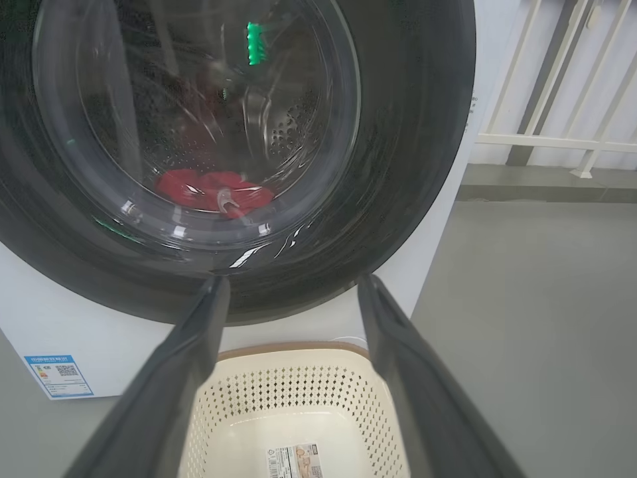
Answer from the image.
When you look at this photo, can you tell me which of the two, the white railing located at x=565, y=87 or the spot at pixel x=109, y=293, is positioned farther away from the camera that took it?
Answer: the white railing located at x=565, y=87
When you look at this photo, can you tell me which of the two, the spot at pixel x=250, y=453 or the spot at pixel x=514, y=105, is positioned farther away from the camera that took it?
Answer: the spot at pixel x=514, y=105
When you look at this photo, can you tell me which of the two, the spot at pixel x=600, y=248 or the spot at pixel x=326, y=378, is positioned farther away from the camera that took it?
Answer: the spot at pixel x=600, y=248
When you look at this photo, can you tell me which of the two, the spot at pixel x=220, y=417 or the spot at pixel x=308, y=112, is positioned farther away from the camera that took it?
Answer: the spot at pixel x=220, y=417
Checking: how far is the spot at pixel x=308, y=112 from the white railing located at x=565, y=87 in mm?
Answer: around 1544 millimetres
